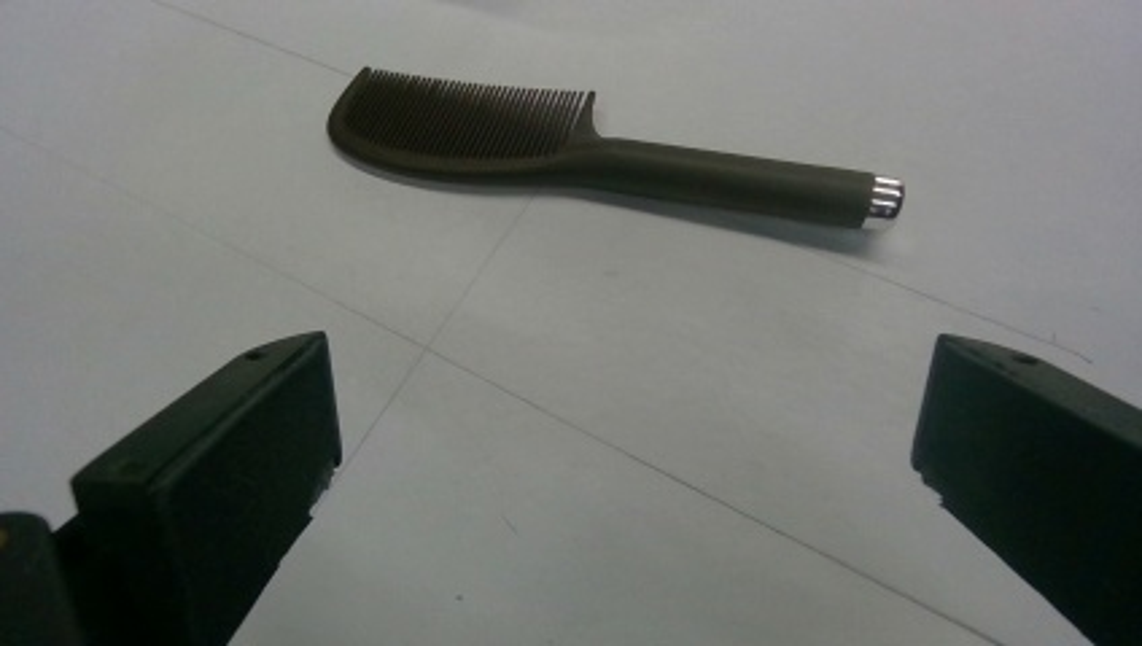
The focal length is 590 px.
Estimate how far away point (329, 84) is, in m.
0.253
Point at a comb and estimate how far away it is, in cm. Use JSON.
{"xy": [434, 127], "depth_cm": 23.2}
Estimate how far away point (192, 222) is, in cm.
22.6
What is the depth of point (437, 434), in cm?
18.4
